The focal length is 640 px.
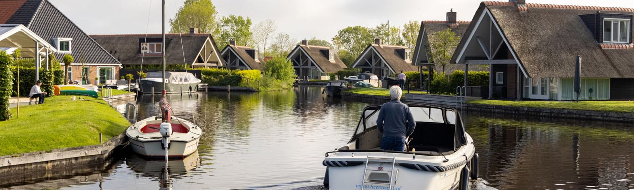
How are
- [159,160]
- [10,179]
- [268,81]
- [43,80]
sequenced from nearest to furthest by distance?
[10,179], [159,160], [43,80], [268,81]

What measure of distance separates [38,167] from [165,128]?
129 inches

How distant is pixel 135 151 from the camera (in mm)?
18938

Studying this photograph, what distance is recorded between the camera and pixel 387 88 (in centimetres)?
6150

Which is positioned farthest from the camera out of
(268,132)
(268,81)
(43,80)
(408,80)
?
(268,81)

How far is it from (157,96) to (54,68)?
12.8 metres

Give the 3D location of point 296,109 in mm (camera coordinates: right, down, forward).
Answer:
(-1237, 853, 39000)

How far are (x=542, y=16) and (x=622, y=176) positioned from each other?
26309mm

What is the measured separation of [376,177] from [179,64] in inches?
2499

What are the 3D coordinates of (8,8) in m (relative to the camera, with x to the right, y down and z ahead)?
(-26.14, -7.29, 54.44)

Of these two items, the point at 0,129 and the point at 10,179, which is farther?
the point at 0,129

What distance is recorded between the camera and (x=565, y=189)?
1420 centimetres

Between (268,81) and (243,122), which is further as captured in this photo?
(268,81)

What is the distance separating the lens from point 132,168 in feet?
55.4

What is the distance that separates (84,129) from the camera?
751 inches

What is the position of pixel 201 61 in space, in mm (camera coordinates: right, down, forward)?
(-14175, -4060, 78938)

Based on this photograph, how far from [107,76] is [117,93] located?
14.4 metres

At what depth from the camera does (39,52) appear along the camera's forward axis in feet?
117

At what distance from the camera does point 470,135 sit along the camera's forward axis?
24250 millimetres

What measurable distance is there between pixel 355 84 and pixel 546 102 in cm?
3084

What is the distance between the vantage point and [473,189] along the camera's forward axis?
1405cm

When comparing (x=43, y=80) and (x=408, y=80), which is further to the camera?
(x=408, y=80)

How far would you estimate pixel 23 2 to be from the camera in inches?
2154
